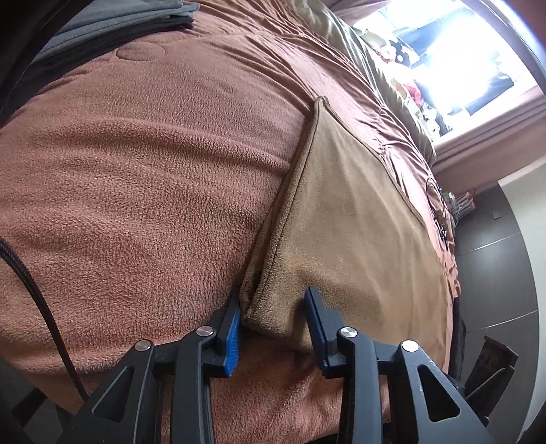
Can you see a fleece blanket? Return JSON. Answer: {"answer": true}
